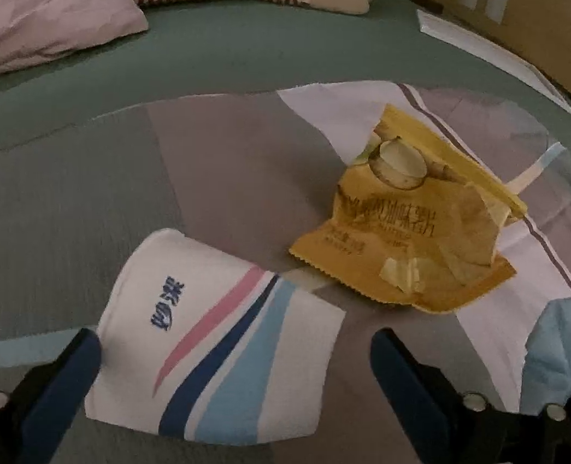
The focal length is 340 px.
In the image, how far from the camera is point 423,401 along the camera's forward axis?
3.06 inches

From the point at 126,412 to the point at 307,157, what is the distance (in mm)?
200

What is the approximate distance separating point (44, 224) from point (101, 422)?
0.125m

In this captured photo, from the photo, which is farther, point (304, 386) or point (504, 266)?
point (504, 266)

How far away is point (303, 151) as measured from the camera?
0.806 ft

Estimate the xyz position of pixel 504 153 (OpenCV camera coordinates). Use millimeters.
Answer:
(250, -87, 313)

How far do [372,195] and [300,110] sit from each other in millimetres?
146

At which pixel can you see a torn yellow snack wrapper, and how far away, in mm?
(413, 235), 166 mm

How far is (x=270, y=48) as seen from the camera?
0.396 m

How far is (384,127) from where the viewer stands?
0.592ft

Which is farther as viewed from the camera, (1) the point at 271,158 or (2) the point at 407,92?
(2) the point at 407,92

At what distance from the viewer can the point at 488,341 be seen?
16.5 centimetres

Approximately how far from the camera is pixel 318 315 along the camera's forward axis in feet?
0.380

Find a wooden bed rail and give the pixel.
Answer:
[549, 12]

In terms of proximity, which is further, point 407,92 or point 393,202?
point 407,92

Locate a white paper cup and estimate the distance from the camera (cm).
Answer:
(214, 352), 10.5 cm

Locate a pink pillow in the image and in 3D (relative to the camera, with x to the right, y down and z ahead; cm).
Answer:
(3, 24), at (-36.1, -28.9, 26.3)

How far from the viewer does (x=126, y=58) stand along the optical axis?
33.7 cm

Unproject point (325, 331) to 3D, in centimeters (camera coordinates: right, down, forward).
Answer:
(1.5, 3.5, 11.4)

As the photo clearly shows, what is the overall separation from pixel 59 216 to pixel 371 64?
1.373 feet

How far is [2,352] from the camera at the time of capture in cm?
11.2
